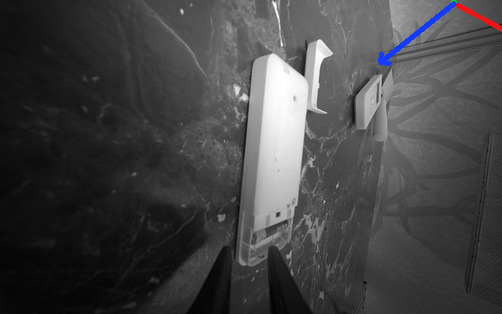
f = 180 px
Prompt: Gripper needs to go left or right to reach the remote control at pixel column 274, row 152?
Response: Right

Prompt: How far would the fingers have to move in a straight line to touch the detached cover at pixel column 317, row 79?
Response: 15.4 centimetres

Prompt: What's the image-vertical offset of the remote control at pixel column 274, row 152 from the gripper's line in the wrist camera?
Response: Up by 4.0 centimetres

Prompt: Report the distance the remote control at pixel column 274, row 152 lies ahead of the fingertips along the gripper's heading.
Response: 3.8 centimetres

